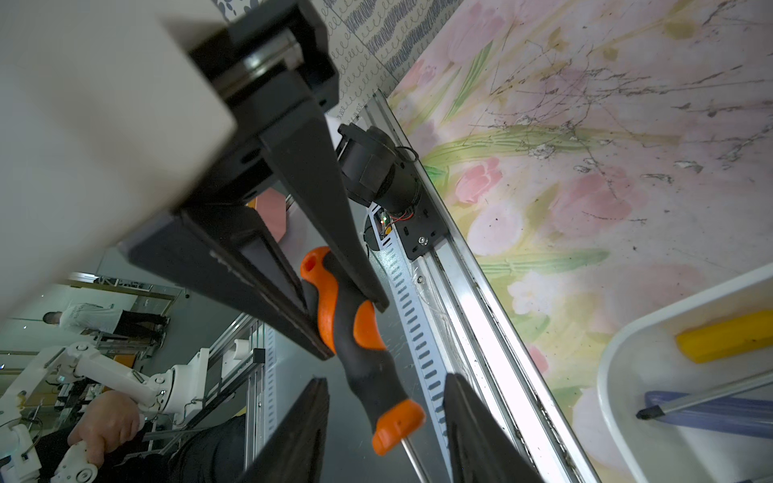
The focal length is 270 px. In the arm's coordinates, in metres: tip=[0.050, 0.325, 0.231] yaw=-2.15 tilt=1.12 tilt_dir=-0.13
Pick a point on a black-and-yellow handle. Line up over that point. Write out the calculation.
Black-and-yellow handle: at (347, 326)
Going straight down, the gripper lands at: (384, 390)
Error right in the image ≈ -0.011 m
Error up in the image ≈ 0.020 m
Image right, in the arm's axes = (cos(yaw), sin(yaw)) = (cos(-2.15), sin(-2.15)) = (-0.547, -0.837)
Image up, in the arm's axes = (-sin(yaw), cos(yaw)) = (0.837, -0.547)
Move = error right × image right + error up × image up = -0.011 × (-0.547, -0.837) + 0.020 × (0.837, -0.547) = (0.023, -0.002) m
Target = tip + move = (0.050, 0.325) + (0.023, -0.002) = (0.073, 0.323) m
Length of the move = √(0.023² + (-0.002)²) = 0.023 m
Lined up before moving (within 0.02 m)? 0.023 ≥ 0.02, so no
